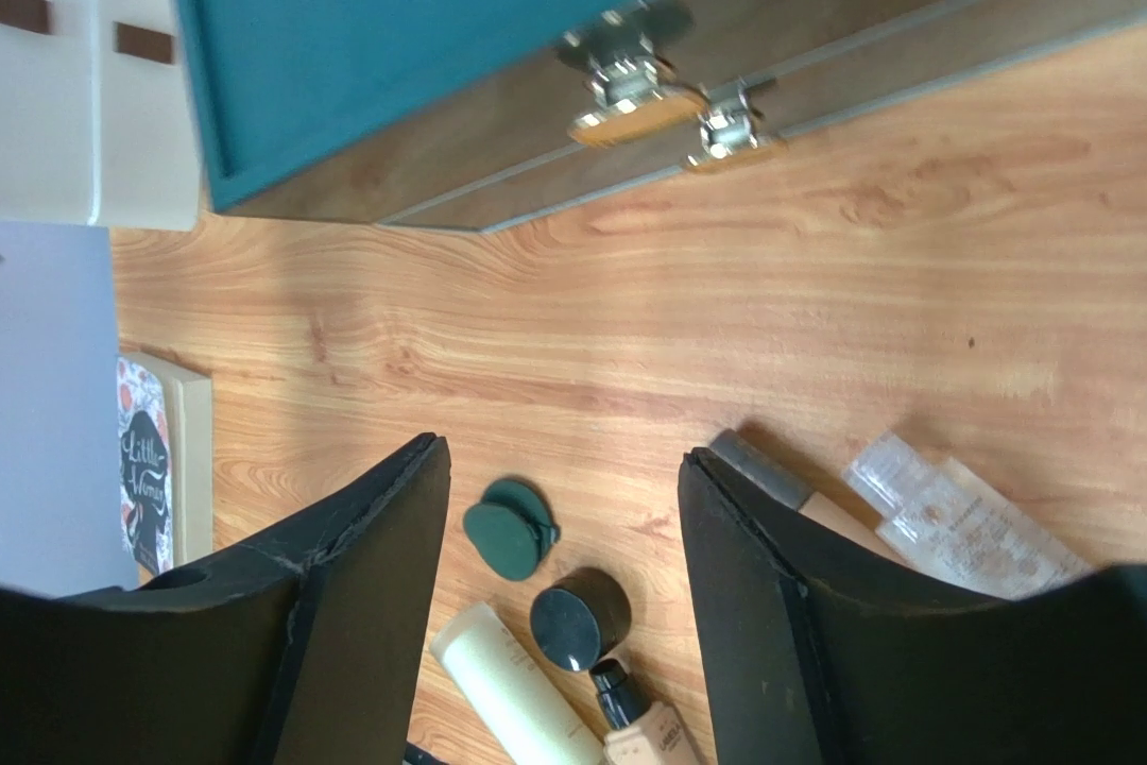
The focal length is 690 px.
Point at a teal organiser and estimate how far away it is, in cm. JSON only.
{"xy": [313, 70], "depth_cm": 22.3}
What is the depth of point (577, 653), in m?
0.348
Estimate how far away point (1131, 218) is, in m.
0.230
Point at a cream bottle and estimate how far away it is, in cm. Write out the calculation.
Pixel: (526, 713)
Edges: (487, 724), (546, 676)
Apparent size = sqrt((546 - 487)^2 + (724 - 676)^2) = 76 px
Physical size: about 4.1 cm
Depth = focal length * physical size / apparent size = 690 * 4.1 / 76 = 37.2 cm
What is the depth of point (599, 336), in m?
0.357
